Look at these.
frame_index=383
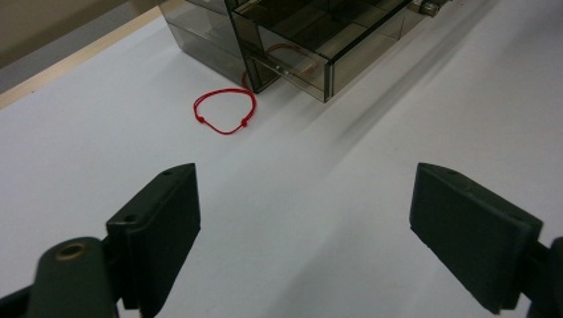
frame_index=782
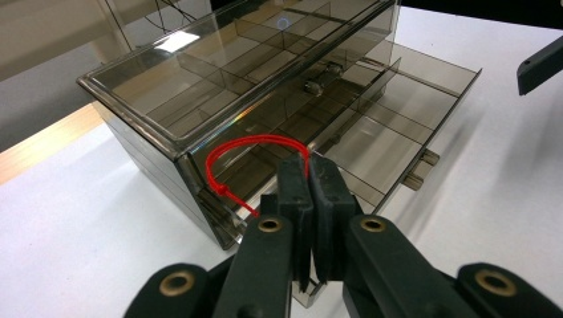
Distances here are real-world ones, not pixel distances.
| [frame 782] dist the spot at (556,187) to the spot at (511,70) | 0.17 m |
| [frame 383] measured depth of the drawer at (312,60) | 0.17 m |
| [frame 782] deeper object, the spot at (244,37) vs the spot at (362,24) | the spot at (244,37) |
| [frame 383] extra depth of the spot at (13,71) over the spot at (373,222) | 1.00 m |
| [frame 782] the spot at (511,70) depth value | 0.33 m |
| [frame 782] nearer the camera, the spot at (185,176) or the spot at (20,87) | the spot at (185,176) |
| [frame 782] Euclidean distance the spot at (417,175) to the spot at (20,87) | 1.64 m |
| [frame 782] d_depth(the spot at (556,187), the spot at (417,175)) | 0.04 m |
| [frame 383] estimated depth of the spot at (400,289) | 0.14 m |
